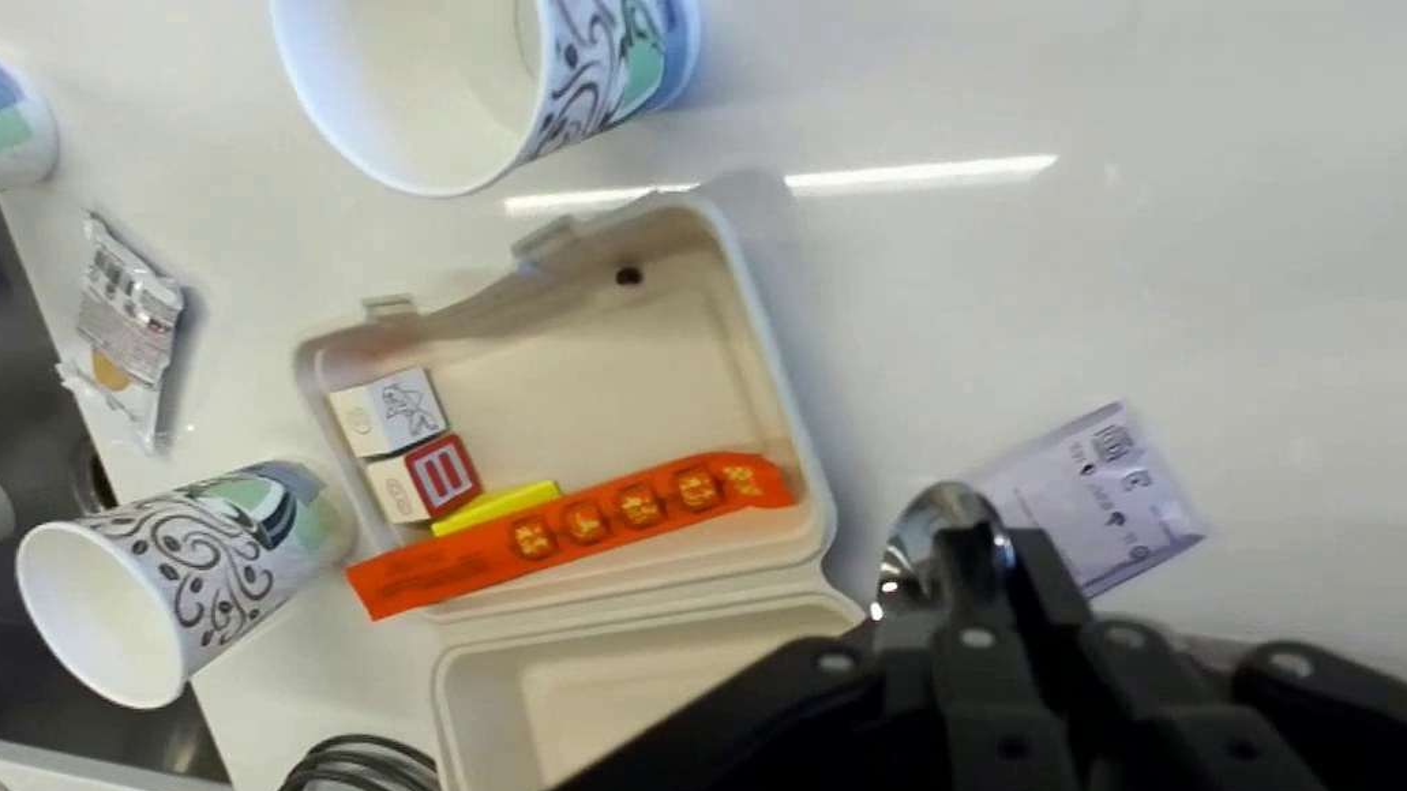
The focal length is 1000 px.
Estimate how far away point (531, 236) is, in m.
0.381
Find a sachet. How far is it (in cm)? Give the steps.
Pixel: (1099, 498)
Opposite edges: (1045, 436), (1124, 582)
Size in the image = sqrt((1124 - 1045)**2 + (582 - 436)**2) = 166 px
Actual size ~ 6.2 cm
Depth = focal length * actual size / size in the image = 1000 * 6.2 / 166 = 37.3 cm
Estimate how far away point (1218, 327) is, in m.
0.325
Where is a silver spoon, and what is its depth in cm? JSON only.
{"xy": [910, 553], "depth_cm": 17.6}
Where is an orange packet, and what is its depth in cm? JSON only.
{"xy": [582, 527], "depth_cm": 42.7}
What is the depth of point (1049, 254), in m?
0.334
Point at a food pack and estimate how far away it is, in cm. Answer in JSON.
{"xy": [640, 508], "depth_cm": 41.5}
